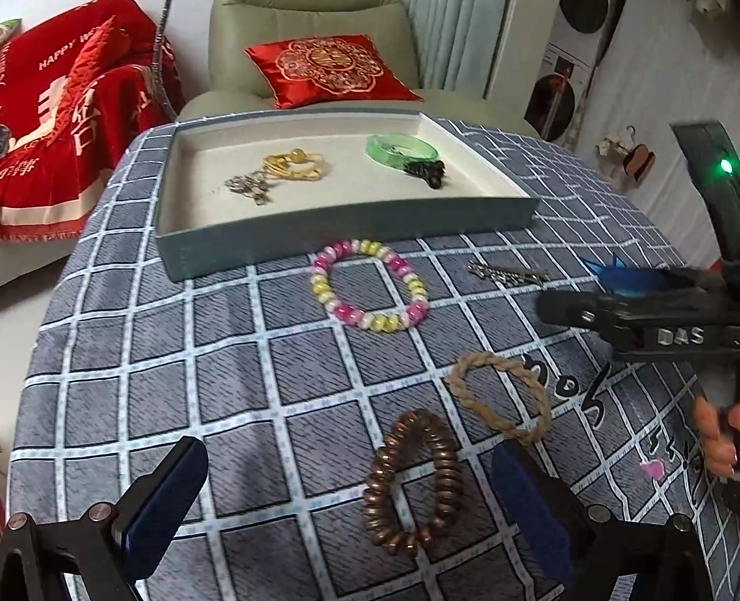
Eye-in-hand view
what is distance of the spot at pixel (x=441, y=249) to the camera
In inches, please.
approx. 9.3 inches
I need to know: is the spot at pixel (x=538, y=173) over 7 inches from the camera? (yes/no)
yes
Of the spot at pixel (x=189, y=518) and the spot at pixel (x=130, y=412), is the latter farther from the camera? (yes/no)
yes
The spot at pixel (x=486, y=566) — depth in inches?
approx. 4.0 inches
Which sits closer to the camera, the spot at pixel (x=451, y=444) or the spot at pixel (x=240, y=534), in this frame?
the spot at pixel (x=240, y=534)
